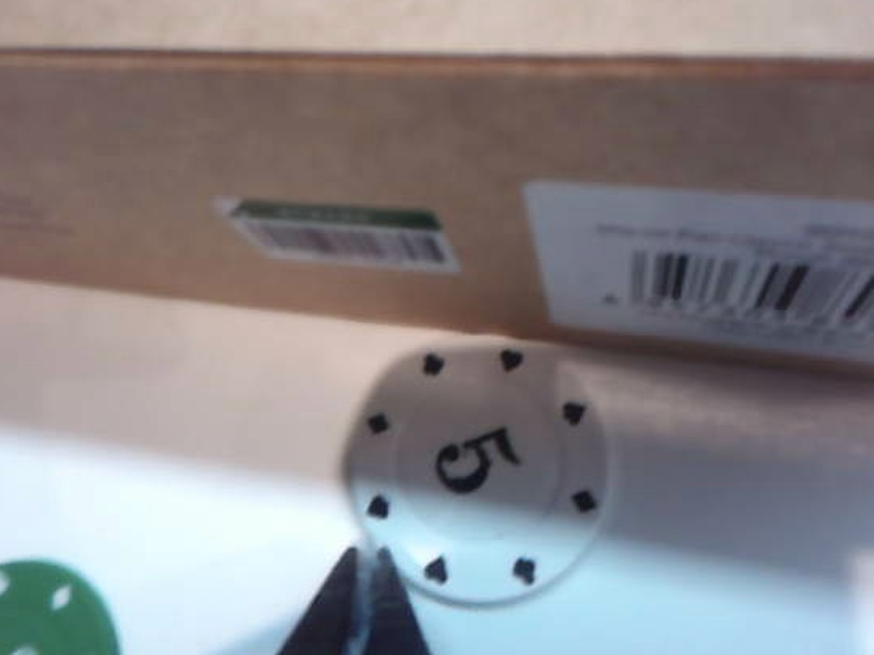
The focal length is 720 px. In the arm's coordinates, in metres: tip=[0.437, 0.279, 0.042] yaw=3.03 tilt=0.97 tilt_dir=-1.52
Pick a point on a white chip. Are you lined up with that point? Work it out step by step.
White chip: at (475, 472)
Where the gripper would land, going straight down: (392, 555)
Offset right in the picture: about 0.012 m
Offset up in the picture: about 0.011 m
Picture right, in the arm's axes = (cos(yaw), sin(yaw)) = (cos(3.03), sin(3.03)) = (-0.994, 0.111)
Picture up, in the arm's axes = (-sin(yaw), cos(yaw)) = (-0.111, -0.994)
Move = offset right * picture right + offset up * picture up = 0.012 * (-0.994, 0.111) + 0.011 * (-0.111, -0.994) = (-0.013, -0.010) m
Target = tip + move = (0.437, 0.279) + (-0.013, -0.010) = (0.424, 0.269) m
Length of the move = sqrt((-0.013)^2 + (-0.010)^2) = 0.016 m
Lined up (within 0.02 m)? 0.016 < 0.02, so yes
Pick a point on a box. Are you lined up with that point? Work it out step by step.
Box: at (395, 192)
Where the gripper would land, going straight down: (392, 555)
Offset right in the picture: about 0.012 m
Offset up in the picture: about 0.033 m
Picture right, in the arm's axes = (cos(yaw), sin(yaw)) = (cos(3.03), sin(3.03)) = (-0.994, 0.111)
Picture up, in the arm's axes = (-sin(yaw), cos(yaw)) = (-0.111, -0.994)
Move = offset right * picture right + offset up * picture up = 0.012 * (-0.994, 0.111) + 0.033 * (-0.111, -0.994) = (-0.016, -0.031) m
Target = tip + move = (0.437, 0.279) + (-0.016, -0.031) = (0.421, 0.248) m
Length of the move = sqrt((-0.016)^2 + (-0.031)^2) = 0.035 m
Lined up (within 0.02 m)? 0.035 >= 0.02, so no
